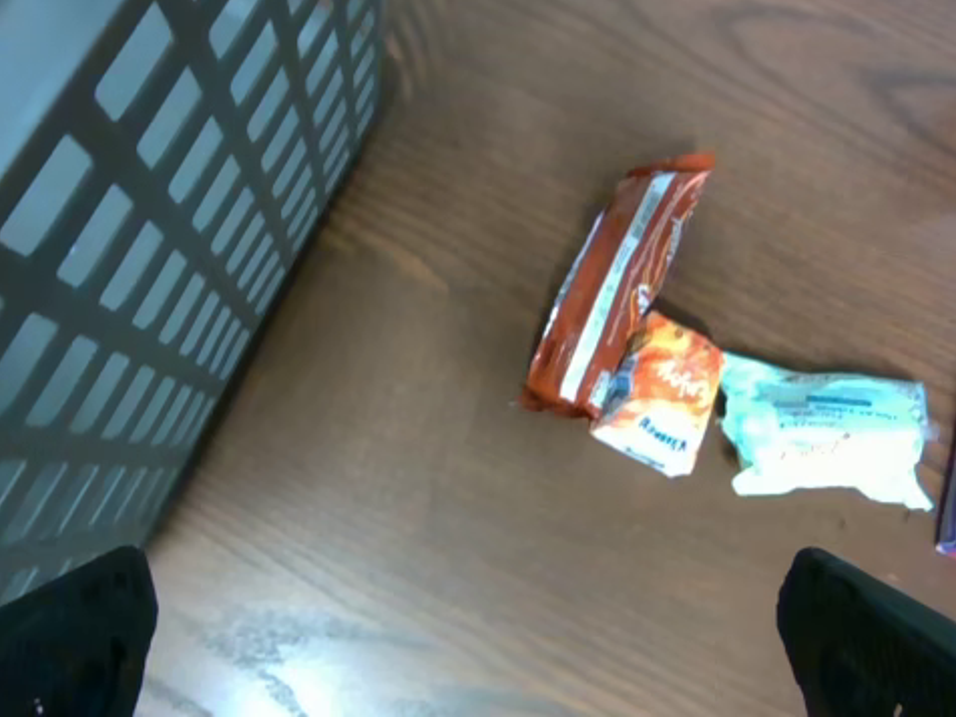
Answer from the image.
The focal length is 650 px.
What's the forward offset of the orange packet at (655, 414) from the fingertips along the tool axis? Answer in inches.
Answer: about 8.6 inches
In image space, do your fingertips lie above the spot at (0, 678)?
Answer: yes
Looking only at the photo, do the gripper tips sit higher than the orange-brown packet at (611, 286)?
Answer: no
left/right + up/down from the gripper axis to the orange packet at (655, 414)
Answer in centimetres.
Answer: 9.9 centimetres to the right, 10.2 centimetres down
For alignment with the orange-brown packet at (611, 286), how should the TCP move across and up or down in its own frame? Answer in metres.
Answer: 0.080 metres to the right, 0.048 metres down
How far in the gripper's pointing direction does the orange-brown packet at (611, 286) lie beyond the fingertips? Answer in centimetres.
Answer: about 26.1 centimetres
